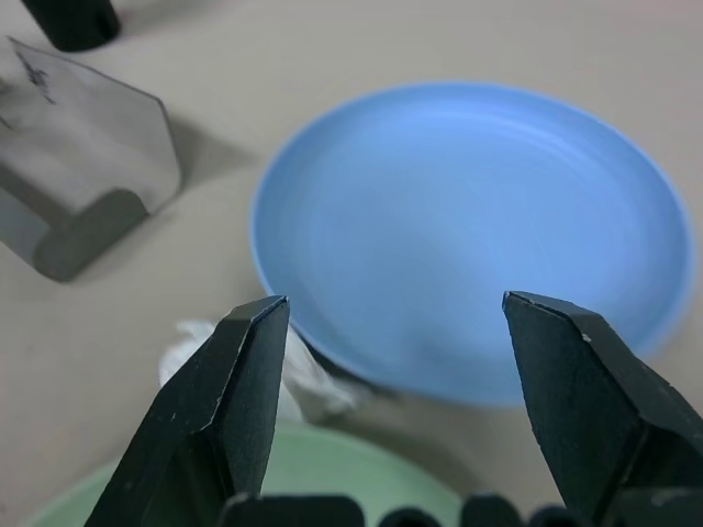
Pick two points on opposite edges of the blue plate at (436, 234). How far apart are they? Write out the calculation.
True size ≈ 18.1 cm
Opposite edges: (256, 195), (689, 289)
Size in the image = √((689 − 256)² + (289 − 195)²) = 443 px
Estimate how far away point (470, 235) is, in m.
0.217
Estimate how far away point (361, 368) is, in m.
0.151
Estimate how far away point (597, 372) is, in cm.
6.9
